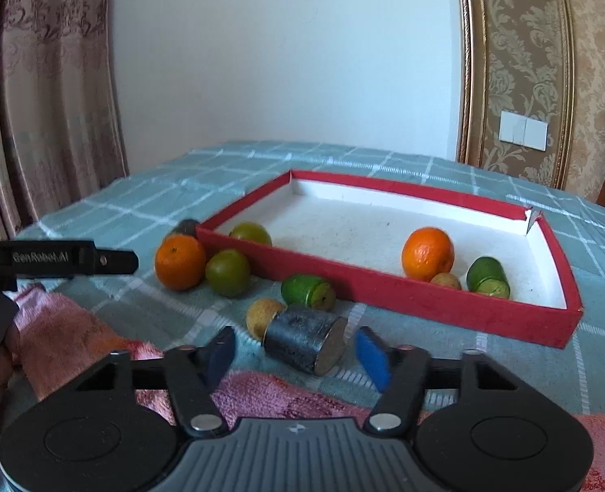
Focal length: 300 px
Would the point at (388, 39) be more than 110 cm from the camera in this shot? no
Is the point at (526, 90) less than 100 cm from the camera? yes
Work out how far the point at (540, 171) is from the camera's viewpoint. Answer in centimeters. 68.0 cm
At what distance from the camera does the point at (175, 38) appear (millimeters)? 785 mm
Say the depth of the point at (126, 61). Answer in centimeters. 83.7 cm
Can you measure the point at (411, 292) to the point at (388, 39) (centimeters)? 82.6 cm
